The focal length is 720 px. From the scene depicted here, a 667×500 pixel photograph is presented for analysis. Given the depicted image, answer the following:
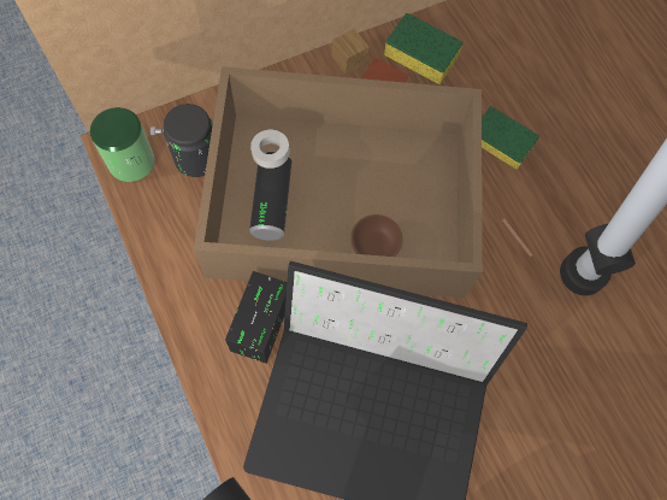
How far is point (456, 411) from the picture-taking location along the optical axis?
1028 mm

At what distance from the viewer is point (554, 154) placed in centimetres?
119.9

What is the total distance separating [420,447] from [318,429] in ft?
0.479

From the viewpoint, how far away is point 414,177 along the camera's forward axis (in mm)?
1171

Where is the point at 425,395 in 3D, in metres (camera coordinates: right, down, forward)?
(0.133, 0.210, 1.035)

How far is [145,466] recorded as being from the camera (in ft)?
6.200

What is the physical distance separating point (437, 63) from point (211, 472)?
4.040 feet

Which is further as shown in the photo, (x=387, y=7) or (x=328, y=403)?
(x=387, y=7)

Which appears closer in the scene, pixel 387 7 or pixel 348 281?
pixel 348 281

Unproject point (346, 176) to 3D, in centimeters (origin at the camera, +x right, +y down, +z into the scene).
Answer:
(2.1, -12.0, 116.7)

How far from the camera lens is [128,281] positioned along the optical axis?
2.066 metres

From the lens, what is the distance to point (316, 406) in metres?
1.024

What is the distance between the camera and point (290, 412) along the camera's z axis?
102.0cm

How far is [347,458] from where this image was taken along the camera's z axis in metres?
1.002

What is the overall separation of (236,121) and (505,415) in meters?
0.633

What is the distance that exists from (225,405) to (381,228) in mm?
356
